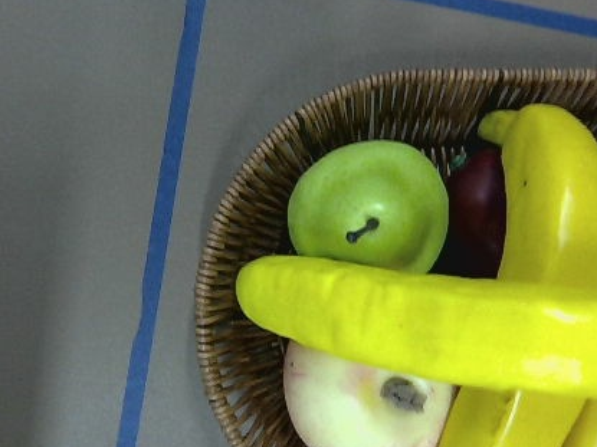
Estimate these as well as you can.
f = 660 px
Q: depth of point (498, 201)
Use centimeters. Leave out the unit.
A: 31.0
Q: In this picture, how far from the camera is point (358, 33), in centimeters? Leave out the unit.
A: 36.3
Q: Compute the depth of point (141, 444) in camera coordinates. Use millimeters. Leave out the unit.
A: 350
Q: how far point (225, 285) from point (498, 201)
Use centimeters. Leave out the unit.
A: 13.3
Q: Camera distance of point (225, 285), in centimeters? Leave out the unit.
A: 32.5
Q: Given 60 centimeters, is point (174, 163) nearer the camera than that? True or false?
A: true
